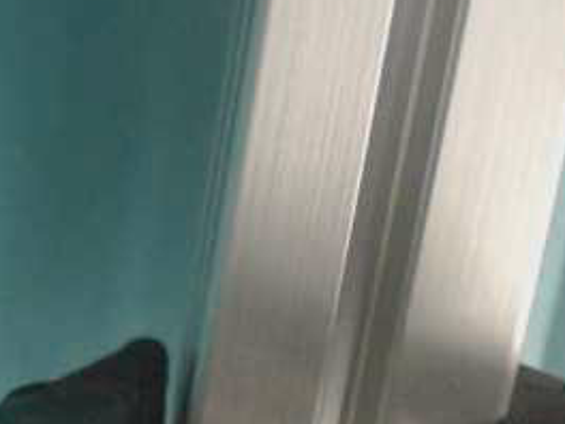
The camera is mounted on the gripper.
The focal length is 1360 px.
Question: Compute the depth of the rail at pixel 377,116 in camera coordinates.
Answer: 11.9 cm.

Question: Distance of the surface at 518,195 from the lens?
Answer: 11.9 cm.

Question: How far does the surface at 384,127 lie from the point of view of this shot?
Answer: 11.9 cm.

Question: Depth estimate for the surface at 307,37, please.
Answer: 11.6 cm.

